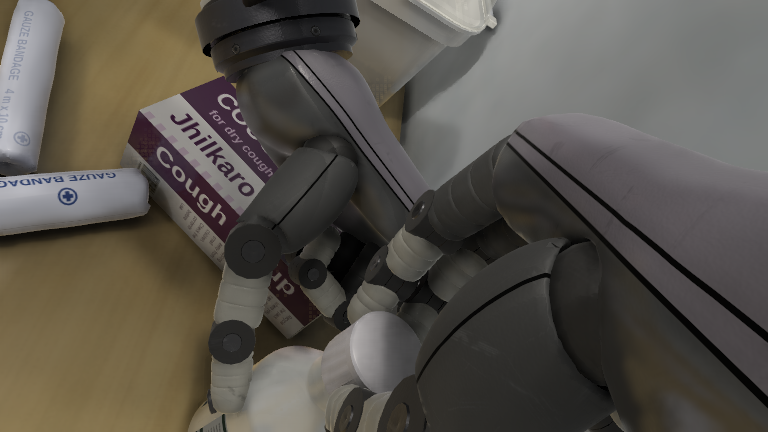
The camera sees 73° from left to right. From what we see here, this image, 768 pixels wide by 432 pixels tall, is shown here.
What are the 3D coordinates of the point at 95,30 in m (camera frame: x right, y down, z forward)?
(-0.187, -0.120, 0.333)

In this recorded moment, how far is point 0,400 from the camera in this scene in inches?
8.45

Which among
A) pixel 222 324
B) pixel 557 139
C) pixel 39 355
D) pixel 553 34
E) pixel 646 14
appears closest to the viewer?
pixel 557 139

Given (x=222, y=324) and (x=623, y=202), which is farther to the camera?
(x=222, y=324)

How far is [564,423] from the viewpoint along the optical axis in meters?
0.08

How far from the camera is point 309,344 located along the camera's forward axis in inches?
12.12

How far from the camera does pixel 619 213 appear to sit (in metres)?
0.07

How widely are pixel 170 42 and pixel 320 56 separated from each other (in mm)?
222

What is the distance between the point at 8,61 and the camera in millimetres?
269

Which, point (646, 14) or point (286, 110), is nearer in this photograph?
point (286, 110)

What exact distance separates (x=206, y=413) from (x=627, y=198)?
8.44 inches

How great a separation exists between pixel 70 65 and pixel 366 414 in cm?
29.8

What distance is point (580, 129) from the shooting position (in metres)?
0.10

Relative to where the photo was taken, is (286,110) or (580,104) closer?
(286,110)

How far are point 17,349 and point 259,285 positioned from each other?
125 mm

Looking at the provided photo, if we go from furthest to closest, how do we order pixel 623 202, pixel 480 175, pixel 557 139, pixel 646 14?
pixel 646 14 → pixel 480 175 → pixel 557 139 → pixel 623 202

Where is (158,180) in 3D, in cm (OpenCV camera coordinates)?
(-12.5, -2.0, 28.5)

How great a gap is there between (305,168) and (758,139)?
15.8cm

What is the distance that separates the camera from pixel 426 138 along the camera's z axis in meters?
0.42

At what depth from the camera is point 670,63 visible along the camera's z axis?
22.6cm

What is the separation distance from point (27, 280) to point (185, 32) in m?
0.21

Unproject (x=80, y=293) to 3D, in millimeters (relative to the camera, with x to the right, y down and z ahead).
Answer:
(-148, 38, 252)

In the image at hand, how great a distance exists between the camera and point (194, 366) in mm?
265
